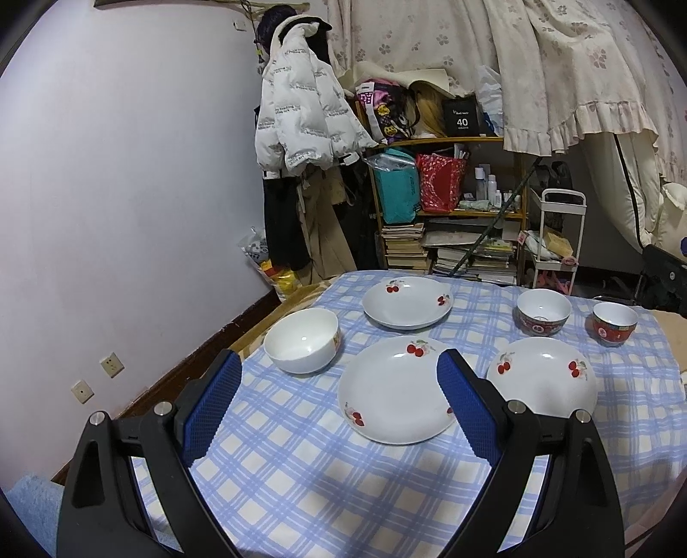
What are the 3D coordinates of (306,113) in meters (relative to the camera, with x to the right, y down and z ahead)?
(-0.119, -0.582, 0.796)

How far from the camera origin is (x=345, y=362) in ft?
1.423

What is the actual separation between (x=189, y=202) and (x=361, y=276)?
86.4cm

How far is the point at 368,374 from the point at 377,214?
0.937 metres

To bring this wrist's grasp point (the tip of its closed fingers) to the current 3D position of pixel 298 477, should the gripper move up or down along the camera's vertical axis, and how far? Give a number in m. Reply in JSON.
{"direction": "down", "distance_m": 0.213}

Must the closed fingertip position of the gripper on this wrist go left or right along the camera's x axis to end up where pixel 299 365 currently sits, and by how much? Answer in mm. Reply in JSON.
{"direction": "left", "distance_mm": 62}

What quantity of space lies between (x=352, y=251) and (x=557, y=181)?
0.976 metres

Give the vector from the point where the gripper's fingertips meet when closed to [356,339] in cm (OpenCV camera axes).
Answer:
(3.0, 7.6, 34.9)

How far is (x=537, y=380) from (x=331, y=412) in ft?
1.048

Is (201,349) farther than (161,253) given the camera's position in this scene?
Yes

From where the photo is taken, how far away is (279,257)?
1.218 metres

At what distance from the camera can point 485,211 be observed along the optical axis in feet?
3.188

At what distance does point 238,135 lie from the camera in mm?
1152

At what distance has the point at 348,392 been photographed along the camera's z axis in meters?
0.370

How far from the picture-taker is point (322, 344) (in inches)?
19.03

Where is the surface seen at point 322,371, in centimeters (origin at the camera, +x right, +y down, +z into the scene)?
(-3.0, 15.6, 42.8)

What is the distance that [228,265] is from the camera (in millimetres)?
1227

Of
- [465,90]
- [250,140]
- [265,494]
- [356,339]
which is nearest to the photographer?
[265,494]

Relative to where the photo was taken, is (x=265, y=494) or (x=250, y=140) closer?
(x=265, y=494)

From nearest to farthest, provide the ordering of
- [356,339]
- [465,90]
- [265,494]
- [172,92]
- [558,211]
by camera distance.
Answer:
[265,494]
[356,339]
[558,211]
[172,92]
[465,90]

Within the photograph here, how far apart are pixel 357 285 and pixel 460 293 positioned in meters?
0.256

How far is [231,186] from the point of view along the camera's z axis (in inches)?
46.28

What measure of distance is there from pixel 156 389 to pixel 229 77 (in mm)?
1599

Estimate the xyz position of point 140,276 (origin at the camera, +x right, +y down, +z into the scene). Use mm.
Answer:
(-830, -13, 874)

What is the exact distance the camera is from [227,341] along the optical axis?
4.119ft

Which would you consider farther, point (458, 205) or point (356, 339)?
point (458, 205)

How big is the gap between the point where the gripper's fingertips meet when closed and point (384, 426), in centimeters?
24.8
